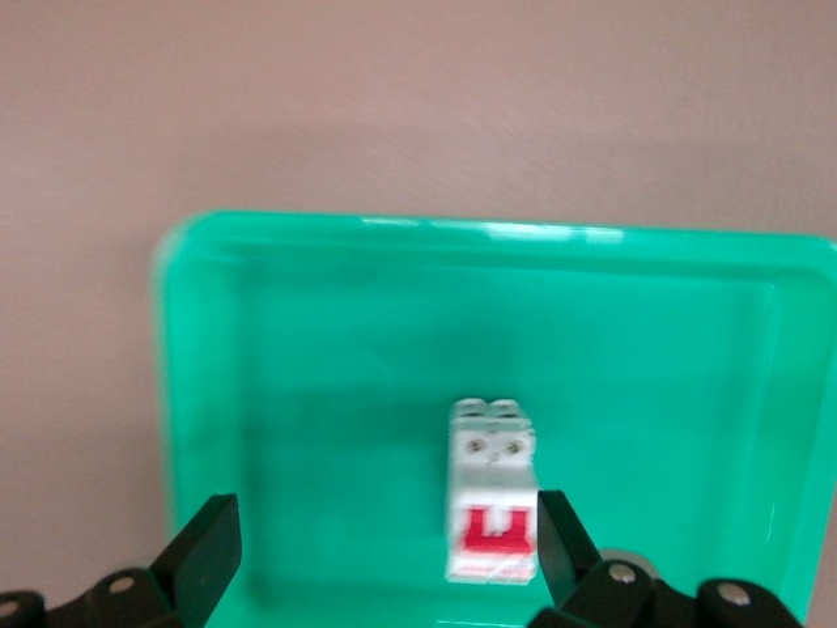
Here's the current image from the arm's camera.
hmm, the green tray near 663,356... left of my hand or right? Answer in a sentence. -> To grasp the green tray near 663,356, the jaws have to slide right.
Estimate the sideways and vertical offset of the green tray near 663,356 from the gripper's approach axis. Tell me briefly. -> Move the gripper 141 millimetres right and 26 millimetres up.
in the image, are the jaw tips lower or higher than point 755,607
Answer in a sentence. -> In the image, the jaw tips appear higher than point 755,607.
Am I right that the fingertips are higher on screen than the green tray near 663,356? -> No.
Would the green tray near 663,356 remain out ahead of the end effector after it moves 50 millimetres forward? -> yes
